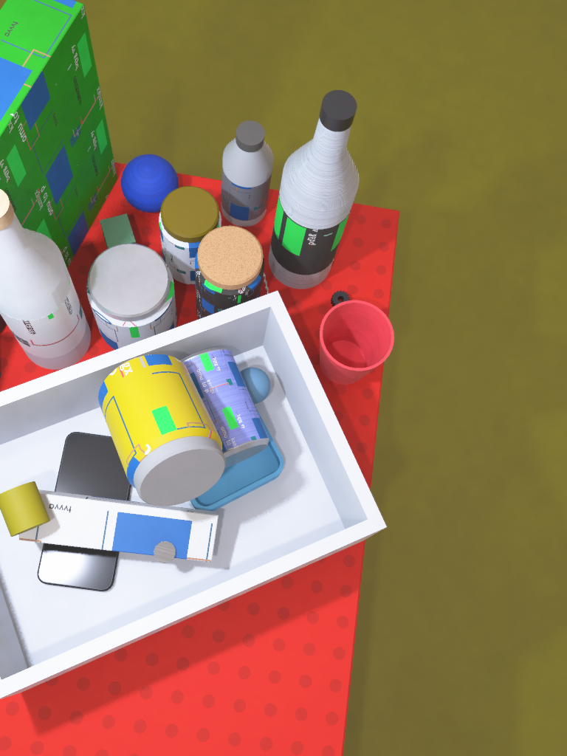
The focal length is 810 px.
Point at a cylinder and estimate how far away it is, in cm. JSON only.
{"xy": [23, 509], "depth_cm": 74.6}
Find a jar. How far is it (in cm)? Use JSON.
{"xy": [186, 228], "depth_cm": 84.0}
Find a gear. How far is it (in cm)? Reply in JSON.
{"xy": [339, 296], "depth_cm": 95.3}
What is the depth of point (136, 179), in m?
0.916
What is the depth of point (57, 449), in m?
0.876
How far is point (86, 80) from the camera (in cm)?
78.0
